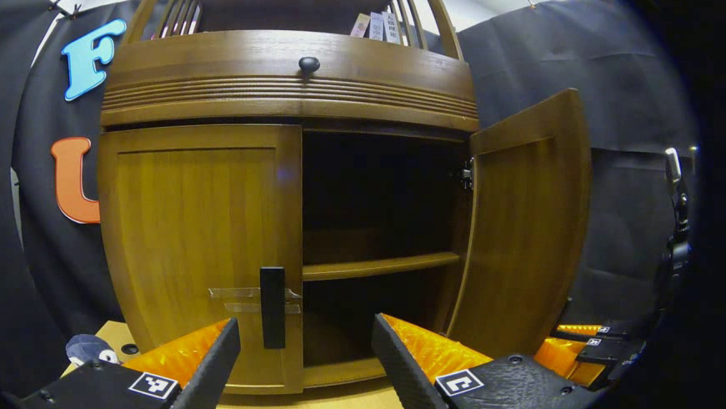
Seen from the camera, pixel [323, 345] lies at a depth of 49.5cm.
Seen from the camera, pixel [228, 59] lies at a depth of 25.1cm.
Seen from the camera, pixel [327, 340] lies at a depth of 51.9cm.
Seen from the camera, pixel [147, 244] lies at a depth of 24.1cm.
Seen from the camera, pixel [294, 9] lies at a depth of 55.4cm.
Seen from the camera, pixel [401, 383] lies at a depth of 9.4cm.
